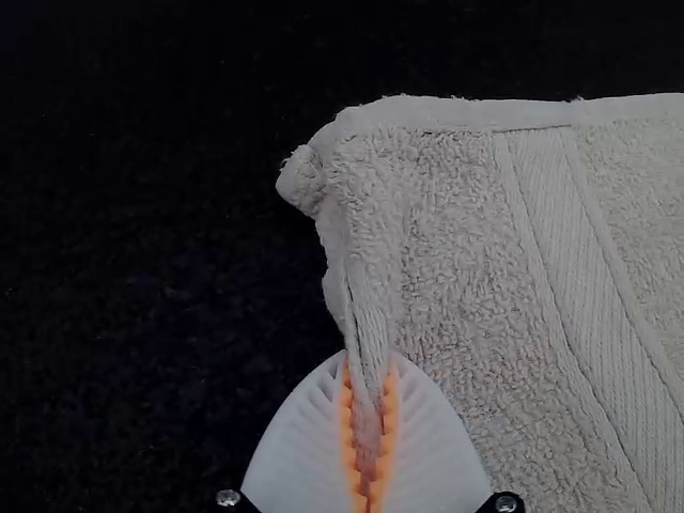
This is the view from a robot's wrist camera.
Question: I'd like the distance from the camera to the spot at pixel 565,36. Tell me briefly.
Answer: The spot at pixel 565,36 lies at roughly 17.4 centimetres from the camera.

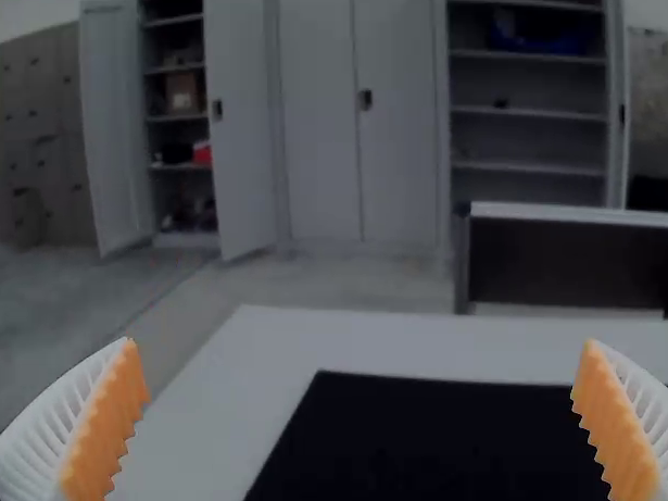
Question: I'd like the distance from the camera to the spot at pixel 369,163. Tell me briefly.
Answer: The spot at pixel 369,163 lies at roughly 346.5 centimetres from the camera.

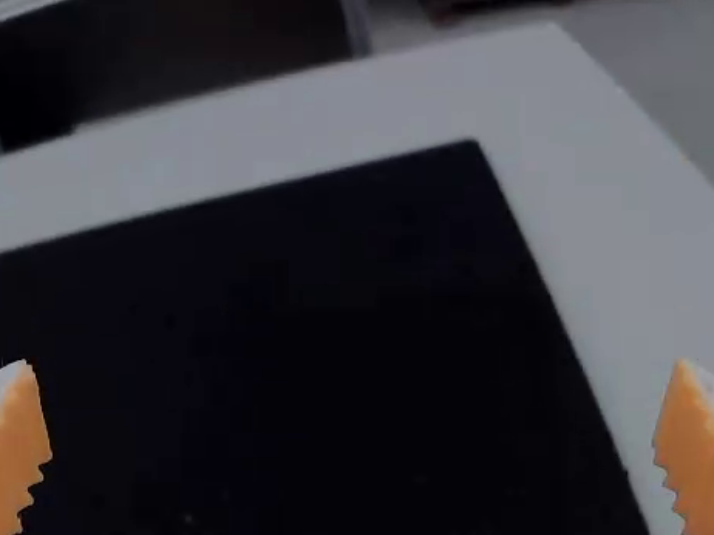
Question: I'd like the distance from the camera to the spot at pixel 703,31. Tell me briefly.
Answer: The spot at pixel 703,31 lies at roughly 257.8 centimetres from the camera.

